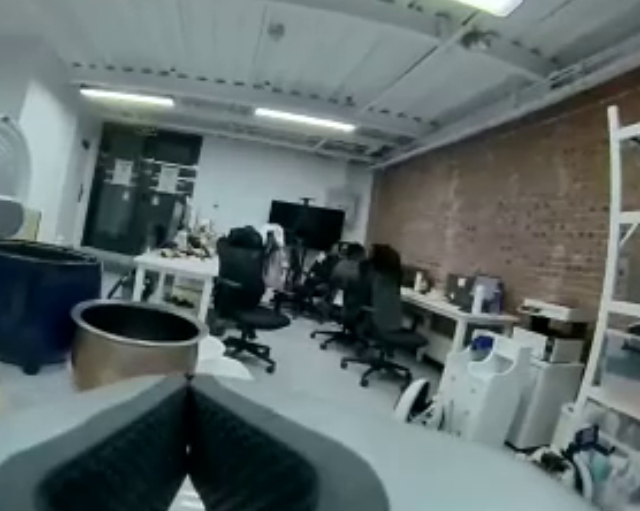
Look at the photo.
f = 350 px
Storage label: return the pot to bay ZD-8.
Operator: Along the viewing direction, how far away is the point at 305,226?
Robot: In camera coordinates, the point at 305,226 has a depth of 5.27 m.
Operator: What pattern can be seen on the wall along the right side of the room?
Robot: The wall displays a pattern of brickwork in rows.
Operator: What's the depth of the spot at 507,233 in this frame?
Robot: The picture puts the spot at 507,233 at a depth of 3.32 m.
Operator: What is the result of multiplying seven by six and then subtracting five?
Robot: The result is thirty-seven.
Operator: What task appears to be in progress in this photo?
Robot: No specific task is evident, as the gripper does not appear to be holding anything.
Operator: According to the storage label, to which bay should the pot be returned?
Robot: The pot should be returned to bay ZD-8.
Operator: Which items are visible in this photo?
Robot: The photo shows office chairs, white desks, a wall-side black screen, a metallic pot, a dark blue container, a white shelving frame and ceiling lights.
